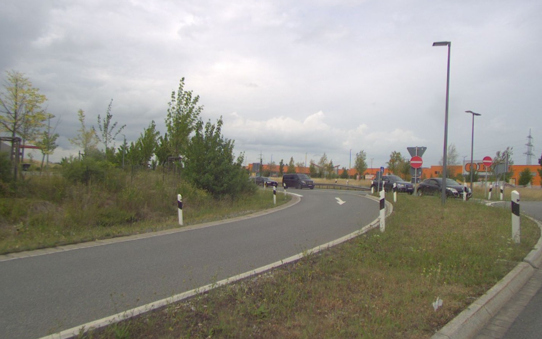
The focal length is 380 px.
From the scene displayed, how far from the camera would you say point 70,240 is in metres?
8.93

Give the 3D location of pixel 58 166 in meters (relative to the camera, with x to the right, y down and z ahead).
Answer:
(-8.74, -0.11, 15.20)

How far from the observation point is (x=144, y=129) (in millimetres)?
35783

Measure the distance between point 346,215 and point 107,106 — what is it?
24654 millimetres

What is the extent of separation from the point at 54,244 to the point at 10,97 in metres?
8.48

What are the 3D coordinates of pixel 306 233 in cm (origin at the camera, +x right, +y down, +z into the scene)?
(88, 157, 965)

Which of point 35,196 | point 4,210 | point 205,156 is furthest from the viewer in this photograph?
point 205,156

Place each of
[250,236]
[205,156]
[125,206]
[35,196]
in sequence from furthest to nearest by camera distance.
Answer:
[205,156] → [125,206] → [35,196] → [250,236]

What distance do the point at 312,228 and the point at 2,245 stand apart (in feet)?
25.1

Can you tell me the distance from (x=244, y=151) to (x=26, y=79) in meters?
13.0

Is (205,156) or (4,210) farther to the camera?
(205,156)

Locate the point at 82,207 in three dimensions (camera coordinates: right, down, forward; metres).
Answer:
(-7.11, 1.36, 13.91)

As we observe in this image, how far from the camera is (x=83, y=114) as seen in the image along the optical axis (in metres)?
24.7

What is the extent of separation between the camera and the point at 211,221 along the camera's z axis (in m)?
13.2

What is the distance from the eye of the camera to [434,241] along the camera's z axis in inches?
330

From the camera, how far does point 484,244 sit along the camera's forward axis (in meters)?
7.89

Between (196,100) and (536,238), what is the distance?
19491 millimetres

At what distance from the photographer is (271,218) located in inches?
546

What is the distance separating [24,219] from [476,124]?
34.2 metres

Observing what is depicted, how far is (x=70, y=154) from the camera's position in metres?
15.5

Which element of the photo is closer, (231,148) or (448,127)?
(448,127)

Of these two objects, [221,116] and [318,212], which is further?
[221,116]

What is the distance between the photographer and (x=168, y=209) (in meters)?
16.6
